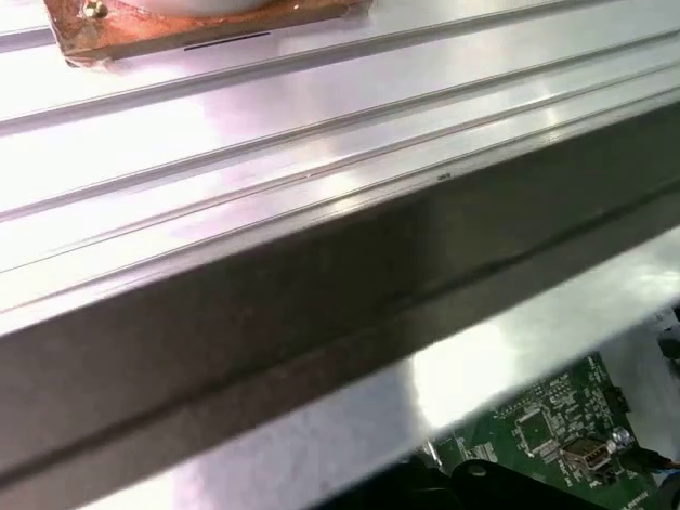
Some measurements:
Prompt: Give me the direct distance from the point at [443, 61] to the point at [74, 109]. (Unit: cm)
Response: My estimate is 19.2 cm.

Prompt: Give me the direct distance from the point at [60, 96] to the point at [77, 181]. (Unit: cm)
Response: My estimate is 4.0 cm.

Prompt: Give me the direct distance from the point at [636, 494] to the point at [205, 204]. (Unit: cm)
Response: My estimate is 24.8 cm.

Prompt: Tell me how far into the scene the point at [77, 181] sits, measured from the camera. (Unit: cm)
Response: 18.8 cm from the camera.

